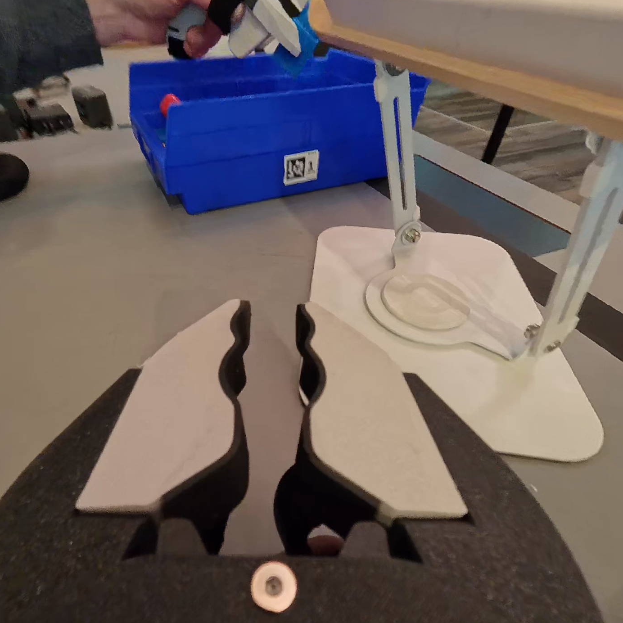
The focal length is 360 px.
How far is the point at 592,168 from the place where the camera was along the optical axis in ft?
0.471

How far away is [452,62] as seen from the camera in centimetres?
16.4

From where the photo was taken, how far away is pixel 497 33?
13.6cm

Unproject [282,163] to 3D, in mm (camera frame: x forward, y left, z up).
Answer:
(389, 34, 152)

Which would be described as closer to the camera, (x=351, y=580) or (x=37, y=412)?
(x=351, y=580)

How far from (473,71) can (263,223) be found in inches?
9.76

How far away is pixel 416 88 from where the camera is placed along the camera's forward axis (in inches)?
16.53

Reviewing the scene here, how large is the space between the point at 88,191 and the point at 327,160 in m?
0.279

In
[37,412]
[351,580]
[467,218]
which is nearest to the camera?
[351,580]

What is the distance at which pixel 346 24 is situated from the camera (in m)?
0.223

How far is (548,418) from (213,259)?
0.876ft

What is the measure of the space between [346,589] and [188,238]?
34.1 centimetres

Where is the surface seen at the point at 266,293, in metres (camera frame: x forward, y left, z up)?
(0.292, 0.038, 0.014)

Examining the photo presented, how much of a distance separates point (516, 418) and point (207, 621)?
0.217m

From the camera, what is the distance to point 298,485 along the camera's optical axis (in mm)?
176

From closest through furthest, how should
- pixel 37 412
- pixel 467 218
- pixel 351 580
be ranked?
pixel 351 580
pixel 37 412
pixel 467 218

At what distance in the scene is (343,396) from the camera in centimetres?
8.6

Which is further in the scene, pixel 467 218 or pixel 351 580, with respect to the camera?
pixel 467 218

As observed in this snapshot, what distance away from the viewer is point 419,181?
1.560 ft

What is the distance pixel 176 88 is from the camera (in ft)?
1.532

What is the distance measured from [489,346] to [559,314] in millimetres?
51

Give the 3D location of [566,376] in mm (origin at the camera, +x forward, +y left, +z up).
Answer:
(244, -157, -42)
